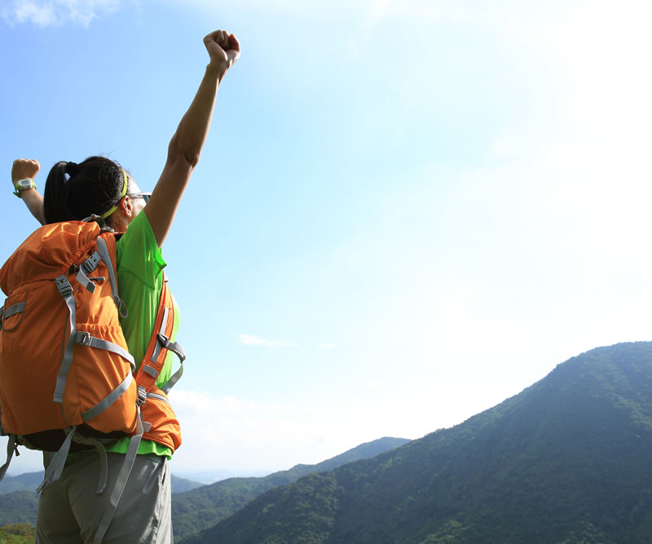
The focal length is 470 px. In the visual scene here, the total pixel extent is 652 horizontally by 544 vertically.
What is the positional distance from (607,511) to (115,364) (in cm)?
4276

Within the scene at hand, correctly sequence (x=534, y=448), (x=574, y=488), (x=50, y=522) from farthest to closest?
1. (x=534, y=448)
2. (x=574, y=488)
3. (x=50, y=522)

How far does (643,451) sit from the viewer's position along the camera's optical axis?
131 feet

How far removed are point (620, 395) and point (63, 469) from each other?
59221 mm

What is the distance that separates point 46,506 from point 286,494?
2408 inches

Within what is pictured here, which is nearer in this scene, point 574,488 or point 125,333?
point 125,333

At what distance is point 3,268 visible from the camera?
58.1 inches

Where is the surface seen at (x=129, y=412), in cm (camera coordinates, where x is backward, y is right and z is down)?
(-133, -55, 39)

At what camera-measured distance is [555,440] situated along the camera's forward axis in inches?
1848

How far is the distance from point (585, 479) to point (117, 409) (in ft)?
153

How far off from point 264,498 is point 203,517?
18.0 meters

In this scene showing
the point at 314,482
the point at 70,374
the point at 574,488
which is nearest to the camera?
the point at 70,374

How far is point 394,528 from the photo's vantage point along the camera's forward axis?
4556cm

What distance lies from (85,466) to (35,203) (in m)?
1.38

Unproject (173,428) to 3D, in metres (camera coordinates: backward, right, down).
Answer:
(-1.56, -0.50, 0.51)

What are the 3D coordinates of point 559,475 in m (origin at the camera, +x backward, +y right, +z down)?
(-40.78, 20.11, 17.55)

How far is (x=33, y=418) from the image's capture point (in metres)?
1.28

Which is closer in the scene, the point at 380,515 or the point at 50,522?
the point at 50,522

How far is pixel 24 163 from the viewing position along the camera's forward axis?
234 cm

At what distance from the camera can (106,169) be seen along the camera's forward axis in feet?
5.69

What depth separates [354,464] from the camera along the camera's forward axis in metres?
63.9

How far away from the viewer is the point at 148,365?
1523 mm

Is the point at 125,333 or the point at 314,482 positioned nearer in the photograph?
the point at 125,333
